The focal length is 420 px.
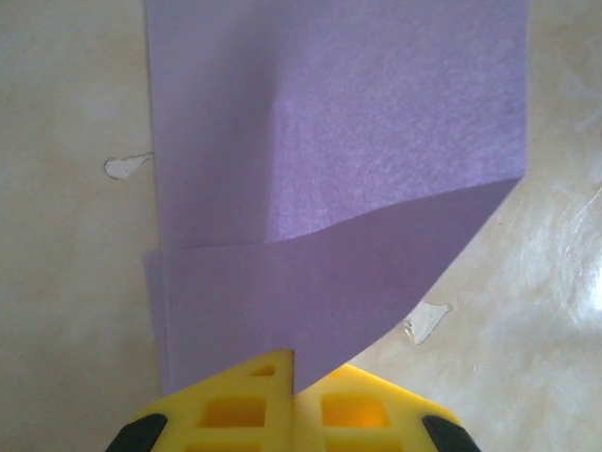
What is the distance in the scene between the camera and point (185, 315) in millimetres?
106

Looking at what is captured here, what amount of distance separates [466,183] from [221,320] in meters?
0.089

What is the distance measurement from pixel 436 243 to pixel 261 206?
58 millimetres

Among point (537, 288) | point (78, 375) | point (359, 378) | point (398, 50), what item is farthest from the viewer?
point (537, 288)

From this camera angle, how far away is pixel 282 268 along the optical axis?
0.113 m

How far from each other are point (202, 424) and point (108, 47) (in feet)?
0.288

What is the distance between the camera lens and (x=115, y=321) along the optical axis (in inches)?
3.95

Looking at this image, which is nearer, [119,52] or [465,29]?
[119,52]

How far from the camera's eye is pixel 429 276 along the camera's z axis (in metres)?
0.130

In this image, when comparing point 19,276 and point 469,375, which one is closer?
point 19,276

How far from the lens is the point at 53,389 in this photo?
0.096 meters

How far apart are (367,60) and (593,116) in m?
0.098

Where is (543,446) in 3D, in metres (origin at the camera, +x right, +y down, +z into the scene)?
(0.086, 0.078, 0.149)

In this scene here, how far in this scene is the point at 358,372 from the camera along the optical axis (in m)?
0.080

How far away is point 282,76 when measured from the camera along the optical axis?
0.365 ft

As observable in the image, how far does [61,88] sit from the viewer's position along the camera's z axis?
0.095 meters

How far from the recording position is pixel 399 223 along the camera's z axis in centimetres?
12.4

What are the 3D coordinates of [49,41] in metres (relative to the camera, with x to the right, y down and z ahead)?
(-0.059, -0.043, 0.094)

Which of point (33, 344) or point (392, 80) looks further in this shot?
point (392, 80)

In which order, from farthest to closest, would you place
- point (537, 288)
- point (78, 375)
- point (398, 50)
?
point (537, 288) > point (398, 50) > point (78, 375)

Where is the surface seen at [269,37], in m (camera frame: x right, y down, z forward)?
(-0.008, -0.051, 0.110)

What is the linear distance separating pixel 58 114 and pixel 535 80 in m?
0.150

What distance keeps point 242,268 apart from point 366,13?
0.080 metres
